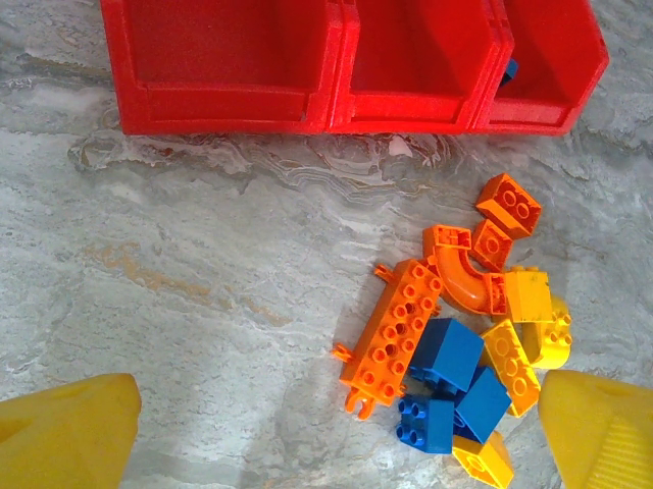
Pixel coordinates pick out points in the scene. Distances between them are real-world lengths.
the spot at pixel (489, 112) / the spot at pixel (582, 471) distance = 279 millimetres
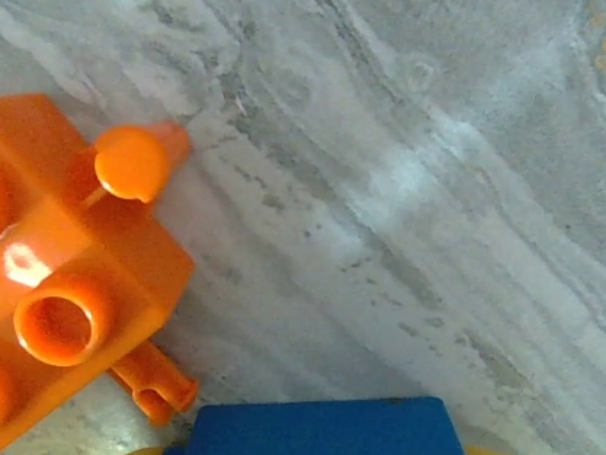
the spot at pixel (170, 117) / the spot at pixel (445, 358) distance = 54 millimetres
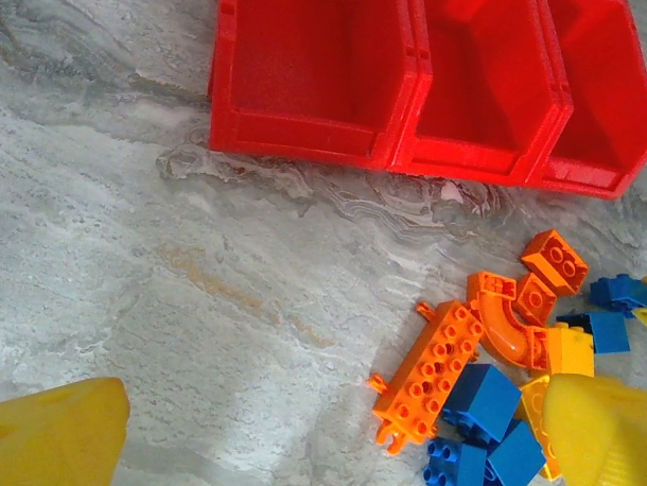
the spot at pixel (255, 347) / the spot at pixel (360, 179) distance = 145 millimetres
